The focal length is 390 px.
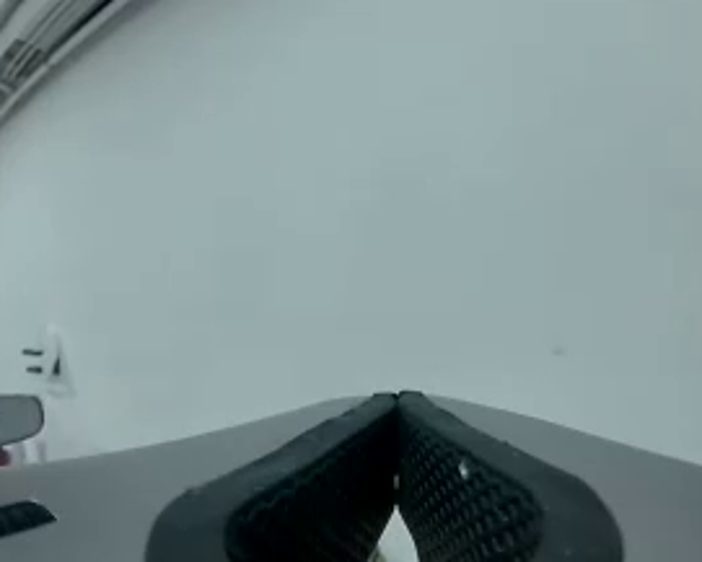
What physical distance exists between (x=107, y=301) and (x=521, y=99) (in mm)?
1328

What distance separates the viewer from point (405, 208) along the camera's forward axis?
0.750 m

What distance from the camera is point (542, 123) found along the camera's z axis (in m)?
0.627

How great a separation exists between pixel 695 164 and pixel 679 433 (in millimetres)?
460

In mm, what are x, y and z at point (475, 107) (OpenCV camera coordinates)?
(242, -336, 686)

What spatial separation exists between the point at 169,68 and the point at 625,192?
4.491 feet

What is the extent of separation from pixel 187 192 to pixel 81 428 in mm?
965

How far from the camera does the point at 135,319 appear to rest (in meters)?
1.131

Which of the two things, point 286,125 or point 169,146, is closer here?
point 286,125

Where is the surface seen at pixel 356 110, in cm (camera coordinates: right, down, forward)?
(0.7, -37.7, 81.0)

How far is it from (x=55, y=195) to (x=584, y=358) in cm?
192.2

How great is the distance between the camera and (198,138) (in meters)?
1.045

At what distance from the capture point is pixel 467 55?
0.693 meters

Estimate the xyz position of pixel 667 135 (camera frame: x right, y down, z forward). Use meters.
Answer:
(0.551, -0.234, 0.521)

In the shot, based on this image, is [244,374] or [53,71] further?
[53,71]

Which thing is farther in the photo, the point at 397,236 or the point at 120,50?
the point at 120,50

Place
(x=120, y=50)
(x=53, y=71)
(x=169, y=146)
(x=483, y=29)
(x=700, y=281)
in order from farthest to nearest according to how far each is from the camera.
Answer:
1. (x=53, y=71)
2. (x=120, y=50)
3. (x=169, y=146)
4. (x=483, y=29)
5. (x=700, y=281)

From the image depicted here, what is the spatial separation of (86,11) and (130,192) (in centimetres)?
101.2

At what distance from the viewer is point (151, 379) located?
42.84 inches

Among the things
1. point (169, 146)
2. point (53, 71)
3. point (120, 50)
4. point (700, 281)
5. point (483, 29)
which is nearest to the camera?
point (700, 281)

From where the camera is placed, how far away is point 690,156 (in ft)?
1.650

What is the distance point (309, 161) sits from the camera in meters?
0.860

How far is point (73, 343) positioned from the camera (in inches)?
51.65
